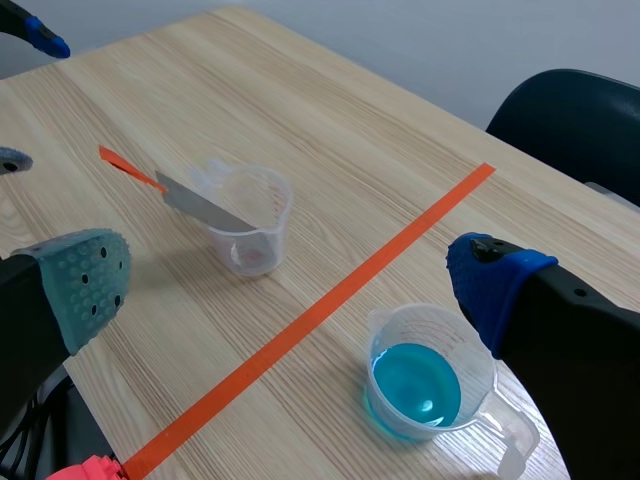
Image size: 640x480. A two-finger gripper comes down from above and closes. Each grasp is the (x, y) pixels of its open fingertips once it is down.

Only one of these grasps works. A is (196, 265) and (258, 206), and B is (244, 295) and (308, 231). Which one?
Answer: A

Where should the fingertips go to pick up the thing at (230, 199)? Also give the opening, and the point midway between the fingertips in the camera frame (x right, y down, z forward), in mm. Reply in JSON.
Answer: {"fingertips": [[211, 255], [255, 217]], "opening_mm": 60, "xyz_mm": [-89, -2, 381]}

